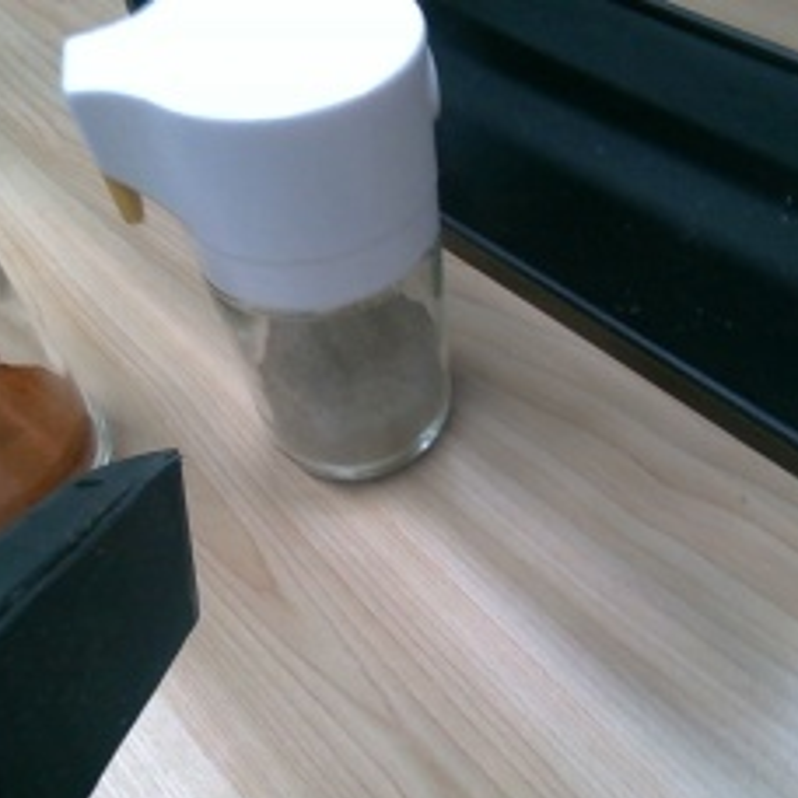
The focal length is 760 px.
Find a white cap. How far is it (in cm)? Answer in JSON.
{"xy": [257, 103], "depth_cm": 13.2}
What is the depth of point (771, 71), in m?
0.348
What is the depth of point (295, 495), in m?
0.236
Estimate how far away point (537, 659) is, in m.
0.204
